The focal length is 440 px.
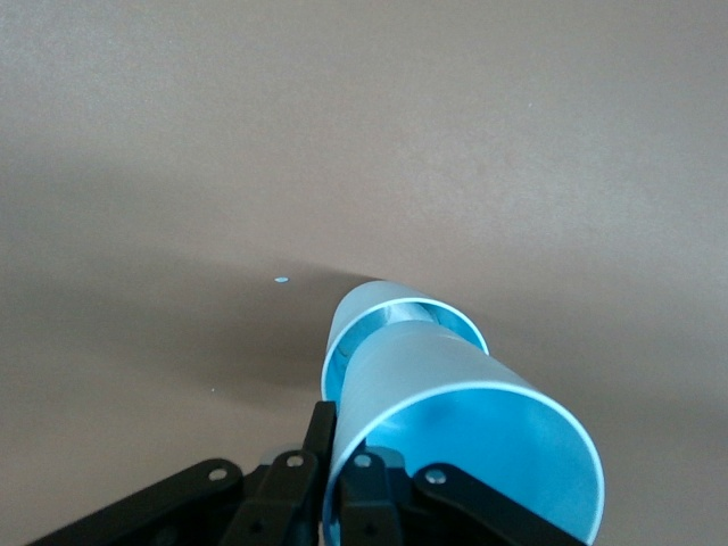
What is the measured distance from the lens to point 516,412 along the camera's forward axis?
0.547ft

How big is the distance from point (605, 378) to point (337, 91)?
254 mm

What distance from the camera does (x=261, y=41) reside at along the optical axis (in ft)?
0.751

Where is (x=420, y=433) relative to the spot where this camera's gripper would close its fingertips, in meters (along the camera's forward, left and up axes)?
(0.034, -0.034, -0.008)

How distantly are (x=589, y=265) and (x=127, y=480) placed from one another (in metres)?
0.319

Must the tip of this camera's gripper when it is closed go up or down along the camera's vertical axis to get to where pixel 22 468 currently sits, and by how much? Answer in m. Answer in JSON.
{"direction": "down", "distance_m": 0.051}

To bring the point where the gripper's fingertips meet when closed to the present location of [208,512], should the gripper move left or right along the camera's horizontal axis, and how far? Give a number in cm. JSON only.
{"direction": "left", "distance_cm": 2.8}

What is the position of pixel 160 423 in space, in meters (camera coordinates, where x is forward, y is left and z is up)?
(0.266, 0.125, -0.089)

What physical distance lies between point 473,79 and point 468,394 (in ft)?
0.564

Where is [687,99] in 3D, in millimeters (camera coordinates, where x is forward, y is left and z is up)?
(264, -194, 108)

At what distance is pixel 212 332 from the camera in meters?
0.258

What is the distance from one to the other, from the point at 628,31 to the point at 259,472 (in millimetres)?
296

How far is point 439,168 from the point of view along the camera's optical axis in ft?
0.836

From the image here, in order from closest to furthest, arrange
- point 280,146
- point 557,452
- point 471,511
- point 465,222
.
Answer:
point 471,511
point 557,452
point 280,146
point 465,222

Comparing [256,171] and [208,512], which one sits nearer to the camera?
[208,512]

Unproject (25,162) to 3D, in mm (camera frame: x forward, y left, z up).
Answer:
(227, 178, 60)

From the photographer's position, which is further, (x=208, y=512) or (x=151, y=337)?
(x=151, y=337)

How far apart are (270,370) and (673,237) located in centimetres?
27.1

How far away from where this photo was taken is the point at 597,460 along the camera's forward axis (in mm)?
126

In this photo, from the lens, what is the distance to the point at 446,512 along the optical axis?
0.331 ft

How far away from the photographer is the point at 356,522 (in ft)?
0.286

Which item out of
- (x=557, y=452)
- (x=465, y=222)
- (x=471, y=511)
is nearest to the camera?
(x=471, y=511)

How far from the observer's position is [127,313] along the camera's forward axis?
0.250 meters

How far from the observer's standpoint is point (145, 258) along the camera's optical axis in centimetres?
24.5

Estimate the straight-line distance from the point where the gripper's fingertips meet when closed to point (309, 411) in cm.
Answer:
11.7

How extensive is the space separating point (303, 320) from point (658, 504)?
0.988ft

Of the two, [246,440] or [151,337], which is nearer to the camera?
[151,337]
